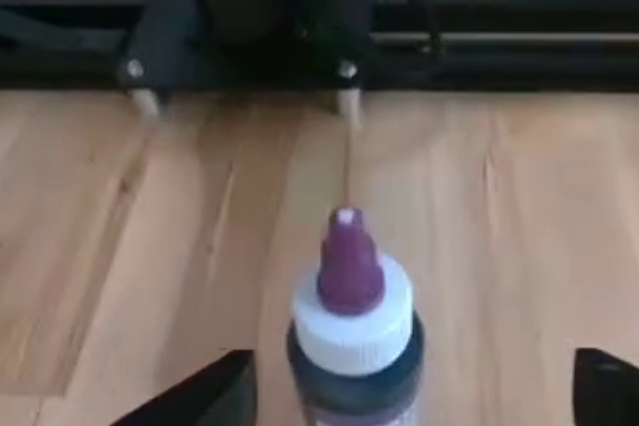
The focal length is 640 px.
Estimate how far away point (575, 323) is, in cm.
25.3
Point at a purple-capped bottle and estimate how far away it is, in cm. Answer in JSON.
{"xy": [354, 335], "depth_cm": 14.0}
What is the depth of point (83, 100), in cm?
35.3
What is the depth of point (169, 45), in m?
0.328
